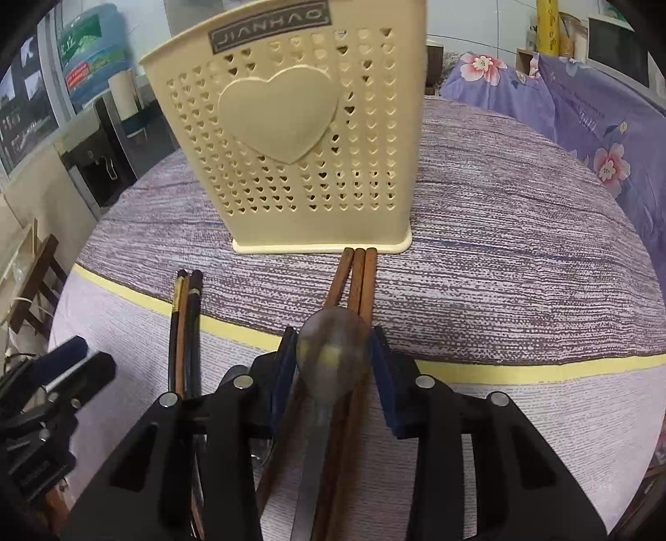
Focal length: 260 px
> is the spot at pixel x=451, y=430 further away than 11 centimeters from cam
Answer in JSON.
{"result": false}
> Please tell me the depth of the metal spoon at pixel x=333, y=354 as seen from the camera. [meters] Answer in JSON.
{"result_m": 0.11}
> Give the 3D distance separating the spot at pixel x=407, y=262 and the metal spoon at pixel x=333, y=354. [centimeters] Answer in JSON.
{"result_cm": 8}
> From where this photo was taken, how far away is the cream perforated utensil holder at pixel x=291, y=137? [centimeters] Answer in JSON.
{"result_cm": 11}
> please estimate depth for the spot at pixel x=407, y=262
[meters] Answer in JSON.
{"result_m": 0.16}
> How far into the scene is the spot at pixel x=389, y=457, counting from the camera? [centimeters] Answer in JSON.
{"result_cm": 9}
